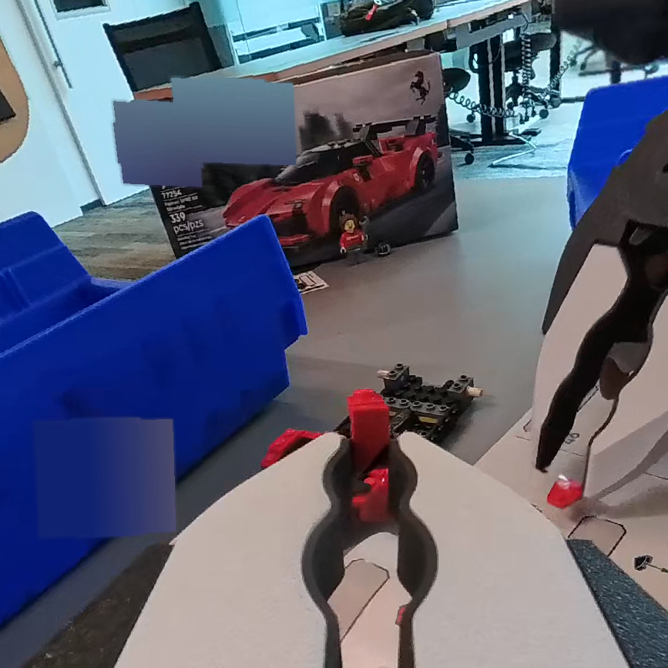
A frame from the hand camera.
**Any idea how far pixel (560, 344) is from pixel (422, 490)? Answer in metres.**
~0.171 metres

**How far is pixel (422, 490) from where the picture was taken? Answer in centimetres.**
~10.3 centimetres

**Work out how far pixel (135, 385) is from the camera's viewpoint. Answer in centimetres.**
~29.1 centimetres

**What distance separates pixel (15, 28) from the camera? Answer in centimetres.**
~473.9 centimetres

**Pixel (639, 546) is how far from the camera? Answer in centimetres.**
~21.6 centimetres

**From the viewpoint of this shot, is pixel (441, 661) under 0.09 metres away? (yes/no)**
yes

